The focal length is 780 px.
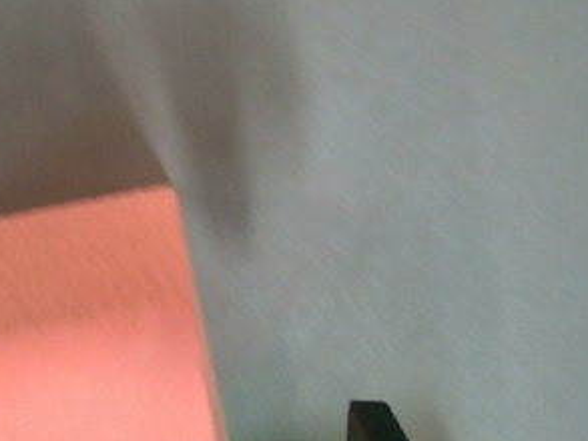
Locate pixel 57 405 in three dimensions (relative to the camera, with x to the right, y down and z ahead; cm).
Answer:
(-4.1, 3.2, 13.3)

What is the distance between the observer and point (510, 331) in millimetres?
222

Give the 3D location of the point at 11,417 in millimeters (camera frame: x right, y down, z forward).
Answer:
(-49, 34, 132)

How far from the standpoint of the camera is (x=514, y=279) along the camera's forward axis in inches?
8.49

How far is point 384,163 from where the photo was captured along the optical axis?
196mm

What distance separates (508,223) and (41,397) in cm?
12.7

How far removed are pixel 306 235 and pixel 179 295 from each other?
0.07 metres

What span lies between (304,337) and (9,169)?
3.47 inches

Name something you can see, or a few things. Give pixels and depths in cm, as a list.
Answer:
- orange block (61,413): 13.4 cm

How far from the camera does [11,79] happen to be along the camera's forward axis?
0.17 metres

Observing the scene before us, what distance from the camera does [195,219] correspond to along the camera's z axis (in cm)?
19.2

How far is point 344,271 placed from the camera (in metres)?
0.20

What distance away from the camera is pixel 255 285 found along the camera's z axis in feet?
0.66

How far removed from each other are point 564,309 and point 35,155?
144 mm

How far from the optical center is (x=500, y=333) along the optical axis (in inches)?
8.72

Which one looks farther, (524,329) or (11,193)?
(524,329)

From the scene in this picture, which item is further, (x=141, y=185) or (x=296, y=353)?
(x=296, y=353)
